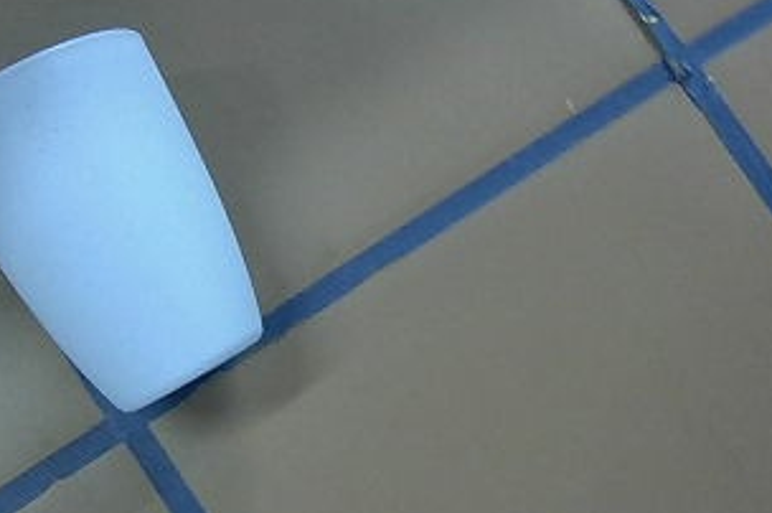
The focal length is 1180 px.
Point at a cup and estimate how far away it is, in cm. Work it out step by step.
Pixel: (69, 163)
Endpoints: (17, 65), (189, 379)
Span in pixels = √((189 - 17)² + (379 - 65)²) = 358 px
True span ≈ 10.6 cm
Depth = focal length × true span / span in pixels = 1180 × 10.6 / 358 = 34.9 cm
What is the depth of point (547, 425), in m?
0.417
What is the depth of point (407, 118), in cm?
42.9
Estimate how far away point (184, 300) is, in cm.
35.6
